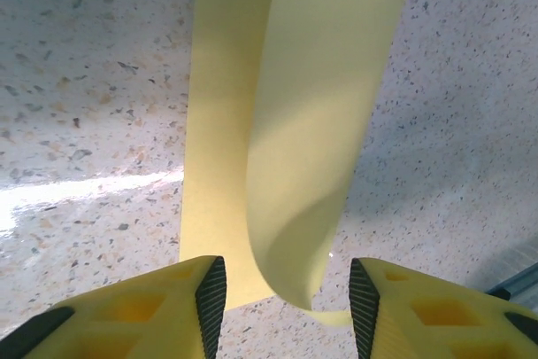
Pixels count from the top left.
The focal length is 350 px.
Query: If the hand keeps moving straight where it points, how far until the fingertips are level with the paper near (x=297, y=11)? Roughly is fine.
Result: ~3 inches
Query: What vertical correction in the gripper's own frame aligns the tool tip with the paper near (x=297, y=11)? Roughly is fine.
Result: 2 inches up
